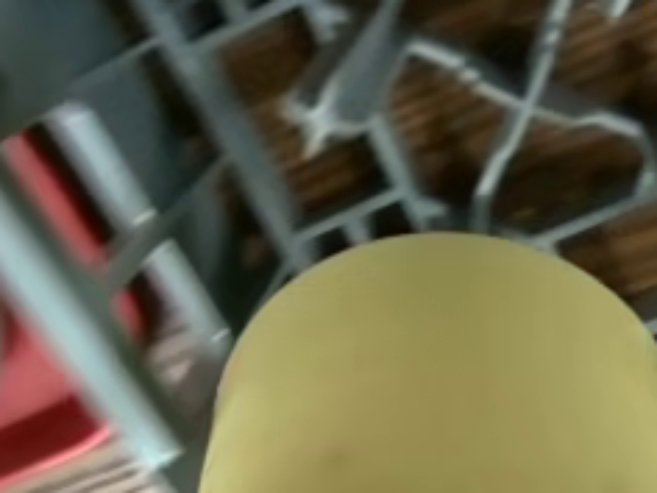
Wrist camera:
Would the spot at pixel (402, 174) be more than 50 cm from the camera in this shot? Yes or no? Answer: no
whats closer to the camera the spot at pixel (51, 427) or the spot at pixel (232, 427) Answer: Closer: the spot at pixel (232, 427)
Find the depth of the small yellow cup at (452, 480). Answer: About 8.2 cm from the camera.
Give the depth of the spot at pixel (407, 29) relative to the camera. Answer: 22.0 cm, roughly.
